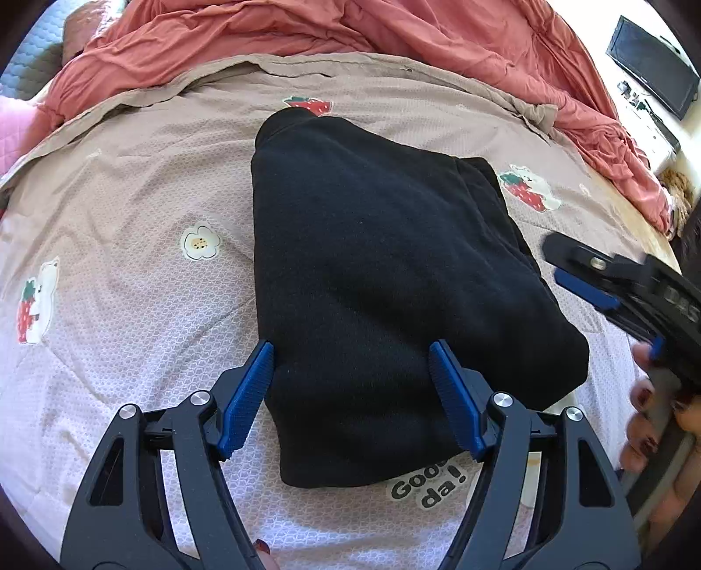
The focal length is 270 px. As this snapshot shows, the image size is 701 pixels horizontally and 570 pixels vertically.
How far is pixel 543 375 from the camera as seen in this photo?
10.8 centimetres

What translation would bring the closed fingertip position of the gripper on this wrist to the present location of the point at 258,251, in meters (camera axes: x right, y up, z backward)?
(-0.048, 0.050, -0.007)

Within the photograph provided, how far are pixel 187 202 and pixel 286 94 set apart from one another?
221 millimetres

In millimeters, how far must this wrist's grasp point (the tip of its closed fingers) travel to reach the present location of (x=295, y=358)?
31

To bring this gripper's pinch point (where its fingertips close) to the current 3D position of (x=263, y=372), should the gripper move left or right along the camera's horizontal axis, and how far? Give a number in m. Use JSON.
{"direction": "left", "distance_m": 0.033}

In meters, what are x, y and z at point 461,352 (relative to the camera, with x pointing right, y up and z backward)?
(0.051, -0.033, -0.113)

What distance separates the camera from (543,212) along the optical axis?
0.256 meters

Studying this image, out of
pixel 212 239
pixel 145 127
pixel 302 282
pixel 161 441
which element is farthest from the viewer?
pixel 145 127

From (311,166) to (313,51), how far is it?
0.416m

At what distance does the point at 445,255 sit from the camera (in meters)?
0.130

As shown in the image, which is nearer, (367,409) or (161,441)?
(161,441)

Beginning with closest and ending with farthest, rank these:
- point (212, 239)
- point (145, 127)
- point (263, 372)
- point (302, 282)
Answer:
point (263, 372), point (302, 282), point (212, 239), point (145, 127)

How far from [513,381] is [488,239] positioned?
8.4cm

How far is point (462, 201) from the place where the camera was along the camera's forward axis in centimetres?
16.1

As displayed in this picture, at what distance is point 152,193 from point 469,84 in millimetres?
528

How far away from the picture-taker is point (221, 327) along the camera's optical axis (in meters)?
0.152

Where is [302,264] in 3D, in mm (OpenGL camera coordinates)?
(-22, 8, -125)

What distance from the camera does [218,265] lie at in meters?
0.172

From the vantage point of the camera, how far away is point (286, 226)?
0.440 ft

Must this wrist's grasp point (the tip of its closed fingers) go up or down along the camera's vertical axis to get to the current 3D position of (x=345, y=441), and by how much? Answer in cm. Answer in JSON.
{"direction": "down", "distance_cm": 3.3}

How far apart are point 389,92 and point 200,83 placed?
11.75 inches

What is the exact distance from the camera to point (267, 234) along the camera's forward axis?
13.6 cm

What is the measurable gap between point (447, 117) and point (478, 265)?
31.9 centimetres

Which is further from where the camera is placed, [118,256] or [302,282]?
[118,256]

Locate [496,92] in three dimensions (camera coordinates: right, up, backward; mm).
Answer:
(298, 383, -390)

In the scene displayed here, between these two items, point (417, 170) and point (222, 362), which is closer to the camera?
point (222, 362)

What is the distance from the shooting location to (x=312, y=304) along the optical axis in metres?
0.117
